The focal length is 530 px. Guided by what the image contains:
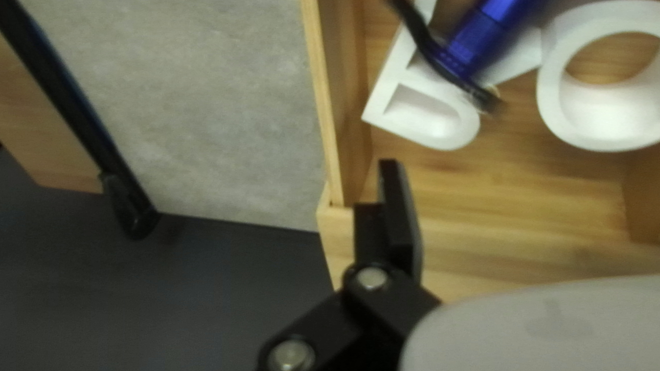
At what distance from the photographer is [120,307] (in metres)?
0.638

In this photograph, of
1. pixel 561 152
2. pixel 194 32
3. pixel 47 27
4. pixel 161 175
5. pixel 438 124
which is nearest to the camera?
pixel 438 124

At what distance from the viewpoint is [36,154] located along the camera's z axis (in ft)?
2.117

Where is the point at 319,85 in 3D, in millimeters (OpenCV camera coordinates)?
(-4, -41, 216)

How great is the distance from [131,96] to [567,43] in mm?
415

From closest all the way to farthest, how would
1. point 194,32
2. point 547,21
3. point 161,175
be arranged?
point 547,21
point 194,32
point 161,175

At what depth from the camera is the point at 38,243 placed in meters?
0.709

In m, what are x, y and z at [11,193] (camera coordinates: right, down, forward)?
(-0.446, 0.010, 0.769)

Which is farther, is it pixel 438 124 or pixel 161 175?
pixel 161 175

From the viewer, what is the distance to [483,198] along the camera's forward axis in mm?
294

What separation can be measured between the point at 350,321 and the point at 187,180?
51.8 centimetres

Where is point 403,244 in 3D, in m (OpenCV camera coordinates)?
(0.016, 0.012, 0.110)

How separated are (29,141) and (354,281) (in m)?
0.628

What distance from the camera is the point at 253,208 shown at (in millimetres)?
602

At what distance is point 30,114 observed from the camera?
58.1 centimetres

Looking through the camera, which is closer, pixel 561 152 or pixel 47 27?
pixel 561 152

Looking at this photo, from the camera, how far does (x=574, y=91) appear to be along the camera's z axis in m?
0.221

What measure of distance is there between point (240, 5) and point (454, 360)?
1.163 feet

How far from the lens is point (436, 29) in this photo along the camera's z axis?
248mm

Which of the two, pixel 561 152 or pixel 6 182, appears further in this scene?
pixel 6 182

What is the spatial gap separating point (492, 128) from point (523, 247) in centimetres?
7.1

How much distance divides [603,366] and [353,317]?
48 mm

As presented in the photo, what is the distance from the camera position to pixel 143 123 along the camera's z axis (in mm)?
532
